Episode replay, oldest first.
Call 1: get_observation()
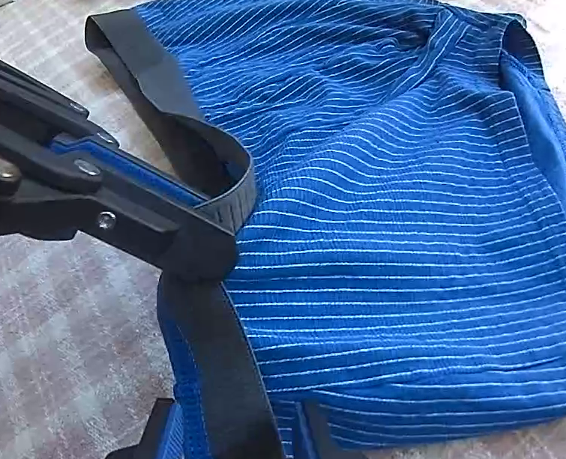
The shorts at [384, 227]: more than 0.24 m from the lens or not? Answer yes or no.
no

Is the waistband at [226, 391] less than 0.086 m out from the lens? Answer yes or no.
no

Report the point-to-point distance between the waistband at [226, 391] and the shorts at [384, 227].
0.090 m

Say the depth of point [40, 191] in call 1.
0.084 m

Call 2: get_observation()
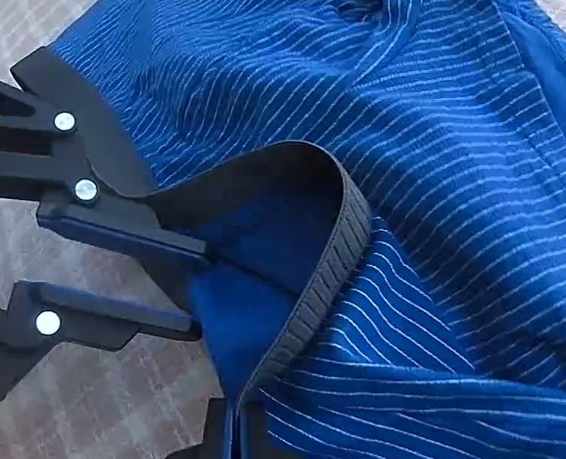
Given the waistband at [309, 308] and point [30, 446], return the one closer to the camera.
the waistband at [309, 308]

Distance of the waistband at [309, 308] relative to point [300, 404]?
0.031 m

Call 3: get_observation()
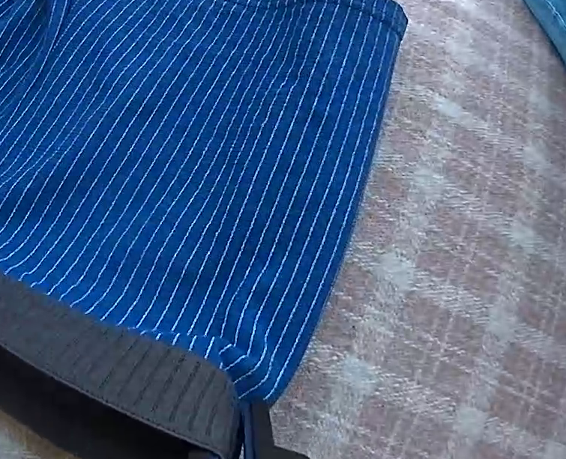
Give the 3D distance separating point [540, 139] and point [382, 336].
0.127 m

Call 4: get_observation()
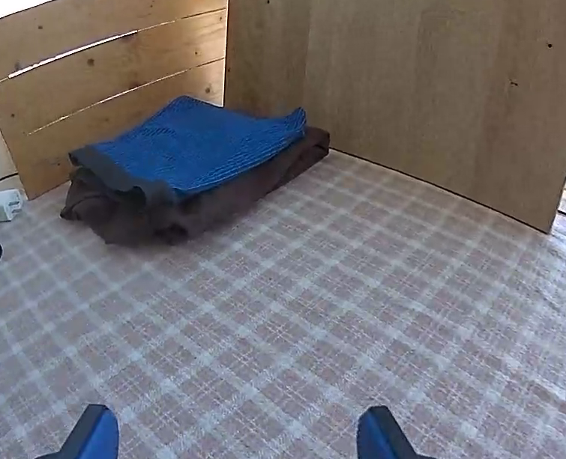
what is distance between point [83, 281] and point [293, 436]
0.275 m

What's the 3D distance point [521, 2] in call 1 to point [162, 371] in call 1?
0.366 m

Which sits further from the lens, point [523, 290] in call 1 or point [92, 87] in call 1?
point [92, 87] in call 1

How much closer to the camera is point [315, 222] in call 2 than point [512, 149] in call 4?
0.327 m

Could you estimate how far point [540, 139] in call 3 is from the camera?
0.193 m

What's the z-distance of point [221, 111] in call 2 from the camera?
0.184 m

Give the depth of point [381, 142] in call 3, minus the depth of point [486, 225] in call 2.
0.050 m

